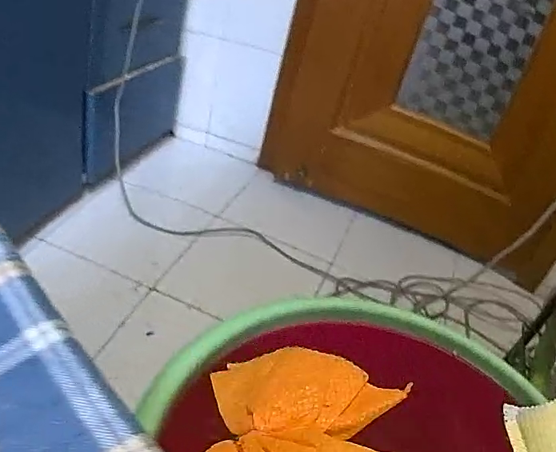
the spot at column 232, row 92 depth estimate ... 136 cm
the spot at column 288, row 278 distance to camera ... 109 cm
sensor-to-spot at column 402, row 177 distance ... 124 cm
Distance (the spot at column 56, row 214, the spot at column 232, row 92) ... 58 cm
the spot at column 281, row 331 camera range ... 26 cm
